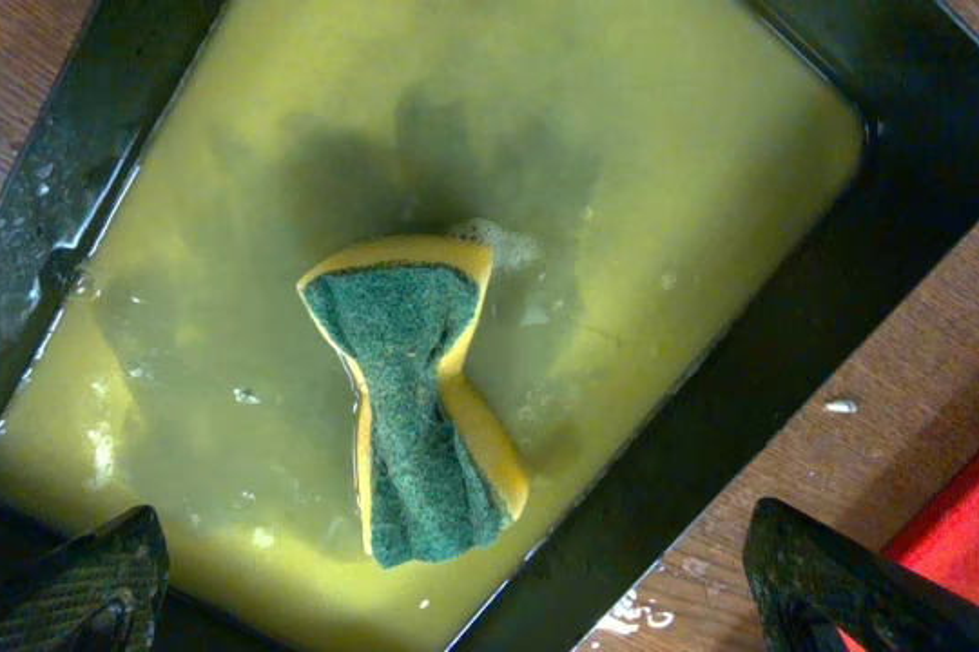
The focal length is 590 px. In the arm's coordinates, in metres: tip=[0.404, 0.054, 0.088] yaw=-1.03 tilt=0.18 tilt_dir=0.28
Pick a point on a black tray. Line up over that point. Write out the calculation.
Black tray: at (923, 80)
Where the gripper would land: (444, 386)
Error right in the picture ≈ 0.117 m
Error up in the picture ≈ 0.079 m
Picture right, in the arm's axes = (cos(yaw), sin(yaw)) = (cos(-1.03), sin(-1.03)) = (0.515, -0.857)
Picture up, in the arm's axes = (-sin(yaw), cos(yaw)) = (0.857, 0.515)
Move = error right · picture right + error up · picture up = 0.117 · (0.515, -0.857) + 0.079 · (0.857, 0.515) = (0.128, -0.060) m
Target = tip + move = (0.404, 0.054) + (0.128, -0.060) = (0.532, -0.006) m
Length of the move = √(0.128² + (-0.060)²) = 0.141 m
Already lined up (within 0.02 m)? 0.141 ≥ 0.02, so no
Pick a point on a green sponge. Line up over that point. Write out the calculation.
Green sponge: at (392, 296)
Where the gripper would land: (444, 386)
Error right in the picture ≈ -0.013 m
Error up in the picture ≈ 0.025 m
Picture right, in the arm's axes = (cos(yaw), sin(yaw)) = (cos(-1.03), sin(-1.03)) = (0.515, -0.857)
Picture up, in the arm's axes = (-sin(yaw), cos(yaw)) = (0.857, 0.515)
Move = error right · picture right + error up · picture up = -0.013 · (0.515, -0.857) + 0.025 · (0.857, 0.515) = (0.015, 0.024) m
Target = tip + move = (0.404, 0.054) + (0.015, 0.024) = (0.419, 0.078) m
Length of the move = √(0.015² + 0.024²) = 0.028 m
Already lined up (within 0.02 m)? 0.028 ≥ 0.02, so no
